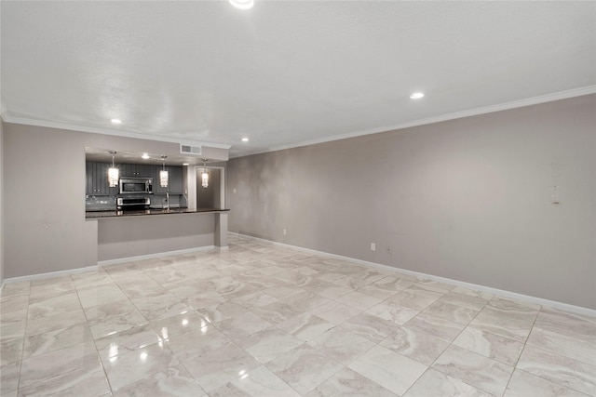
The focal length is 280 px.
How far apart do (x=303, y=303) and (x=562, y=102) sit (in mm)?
3930

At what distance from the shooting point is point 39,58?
2.33 meters

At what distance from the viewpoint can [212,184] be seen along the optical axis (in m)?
9.54

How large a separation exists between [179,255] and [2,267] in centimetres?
269

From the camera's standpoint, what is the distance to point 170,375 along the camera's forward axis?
211cm

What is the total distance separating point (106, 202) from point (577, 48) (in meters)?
9.69

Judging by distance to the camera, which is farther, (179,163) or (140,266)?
(179,163)

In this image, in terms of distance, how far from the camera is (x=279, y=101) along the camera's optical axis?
11.5 feet

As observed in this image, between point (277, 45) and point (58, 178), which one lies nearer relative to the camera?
point (277, 45)

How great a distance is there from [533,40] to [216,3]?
231 centimetres

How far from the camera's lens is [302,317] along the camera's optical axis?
309cm

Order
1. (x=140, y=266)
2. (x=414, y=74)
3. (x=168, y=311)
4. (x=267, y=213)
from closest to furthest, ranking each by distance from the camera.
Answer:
(x=414, y=74)
(x=168, y=311)
(x=140, y=266)
(x=267, y=213)

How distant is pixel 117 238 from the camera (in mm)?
5418

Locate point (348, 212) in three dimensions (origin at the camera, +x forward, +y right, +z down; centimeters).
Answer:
(552, 101, 28)

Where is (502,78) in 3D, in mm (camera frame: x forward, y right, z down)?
(2812, 2072, -1218)

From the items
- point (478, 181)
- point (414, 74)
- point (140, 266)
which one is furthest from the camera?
point (140, 266)

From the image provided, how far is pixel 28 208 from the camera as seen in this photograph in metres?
4.31

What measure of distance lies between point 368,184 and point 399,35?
333cm

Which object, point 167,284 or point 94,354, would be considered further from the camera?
point 167,284

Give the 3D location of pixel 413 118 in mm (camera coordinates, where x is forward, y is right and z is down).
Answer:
(4324, 1792, -1248)

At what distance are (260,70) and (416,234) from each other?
351cm

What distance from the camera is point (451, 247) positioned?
4180 mm

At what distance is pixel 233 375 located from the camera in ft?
6.95
